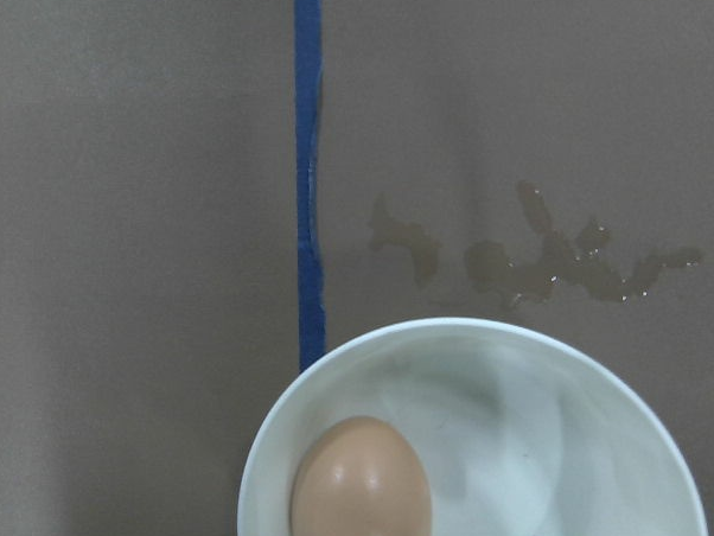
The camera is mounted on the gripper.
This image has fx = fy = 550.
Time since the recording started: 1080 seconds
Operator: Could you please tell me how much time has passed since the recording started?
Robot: 1080 seconds
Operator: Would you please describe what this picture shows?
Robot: A brown egg sits in a white bowl on a grey-brown surface, with a strip of blue tape and a wet-looking spill nearby.
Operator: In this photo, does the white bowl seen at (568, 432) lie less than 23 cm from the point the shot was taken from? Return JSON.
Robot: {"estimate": true}
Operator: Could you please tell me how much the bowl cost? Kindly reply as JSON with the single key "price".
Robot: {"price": "cannot tell from the photo"}
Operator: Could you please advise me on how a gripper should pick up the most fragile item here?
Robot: Grip the egg gently and evenly around its sides, using just enough force to keep it from slipping.
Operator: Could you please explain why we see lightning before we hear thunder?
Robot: Light travels much faster than sound, so the flash reaches us first.
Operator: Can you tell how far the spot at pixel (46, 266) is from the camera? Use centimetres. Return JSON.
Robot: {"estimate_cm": 22.1}
